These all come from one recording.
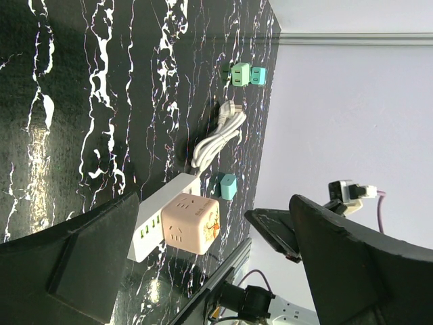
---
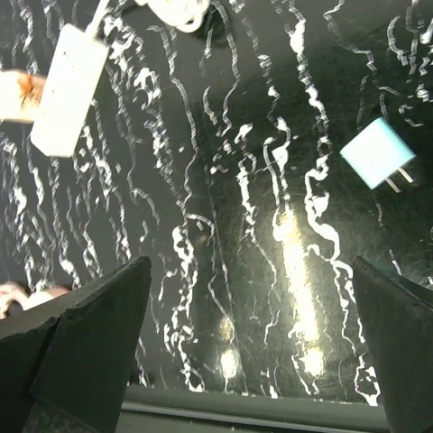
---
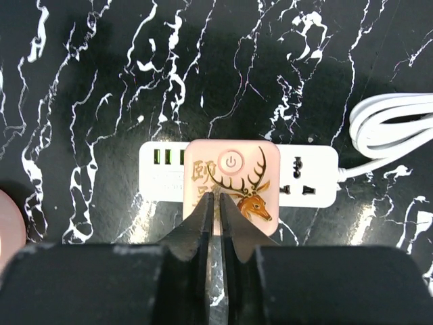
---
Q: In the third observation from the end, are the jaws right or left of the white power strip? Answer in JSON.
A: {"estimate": "right"}
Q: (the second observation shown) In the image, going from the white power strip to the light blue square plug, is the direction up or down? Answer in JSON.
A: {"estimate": "down"}
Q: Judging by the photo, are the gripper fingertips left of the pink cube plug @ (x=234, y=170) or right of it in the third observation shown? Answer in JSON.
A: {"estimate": "left"}
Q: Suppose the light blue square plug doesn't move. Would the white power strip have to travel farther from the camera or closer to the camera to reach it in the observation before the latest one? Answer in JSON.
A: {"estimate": "closer"}
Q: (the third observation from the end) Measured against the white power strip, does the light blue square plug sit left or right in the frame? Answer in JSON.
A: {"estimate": "right"}
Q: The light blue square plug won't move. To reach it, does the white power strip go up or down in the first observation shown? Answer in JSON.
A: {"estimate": "up"}
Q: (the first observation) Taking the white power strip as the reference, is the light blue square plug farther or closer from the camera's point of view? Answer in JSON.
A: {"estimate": "farther"}
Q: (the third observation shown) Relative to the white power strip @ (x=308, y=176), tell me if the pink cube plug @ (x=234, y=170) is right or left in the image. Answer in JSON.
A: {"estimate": "left"}
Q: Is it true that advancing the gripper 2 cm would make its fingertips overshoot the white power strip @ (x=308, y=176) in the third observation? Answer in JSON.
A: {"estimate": false}
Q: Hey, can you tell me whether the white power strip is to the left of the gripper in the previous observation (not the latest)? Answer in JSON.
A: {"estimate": true}
